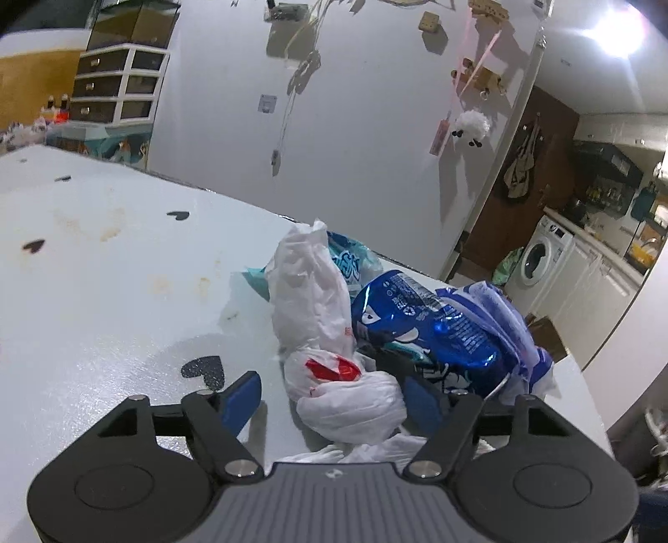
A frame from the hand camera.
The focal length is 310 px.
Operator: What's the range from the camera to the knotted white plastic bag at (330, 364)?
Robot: About 0.142 metres
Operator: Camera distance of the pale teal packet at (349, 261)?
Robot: About 0.218 metres
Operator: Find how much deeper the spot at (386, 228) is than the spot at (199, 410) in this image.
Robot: About 0.796 metres
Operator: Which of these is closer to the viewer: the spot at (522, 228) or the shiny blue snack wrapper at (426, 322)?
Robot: The shiny blue snack wrapper at (426, 322)
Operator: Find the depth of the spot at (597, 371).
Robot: About 1.141 metres
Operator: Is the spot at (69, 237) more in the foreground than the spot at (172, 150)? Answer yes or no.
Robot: Yes
